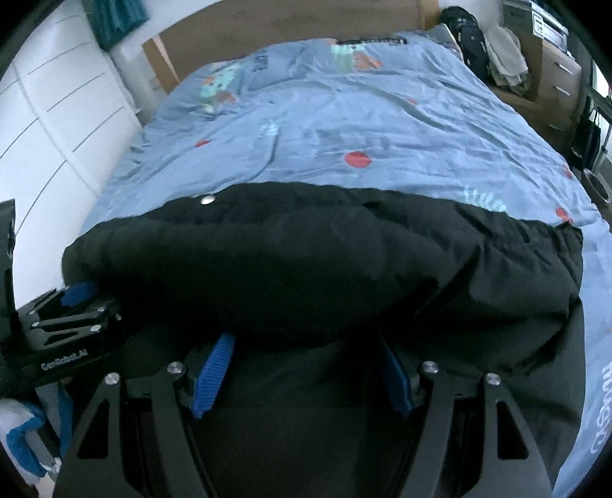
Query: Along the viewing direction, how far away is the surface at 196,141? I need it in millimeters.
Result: 526
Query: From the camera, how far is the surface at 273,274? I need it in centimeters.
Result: 8.6
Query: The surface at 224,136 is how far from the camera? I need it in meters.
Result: 0.496
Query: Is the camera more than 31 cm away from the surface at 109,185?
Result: yes
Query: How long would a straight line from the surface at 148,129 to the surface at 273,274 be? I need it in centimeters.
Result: 109.2
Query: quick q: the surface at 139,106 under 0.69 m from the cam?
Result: no
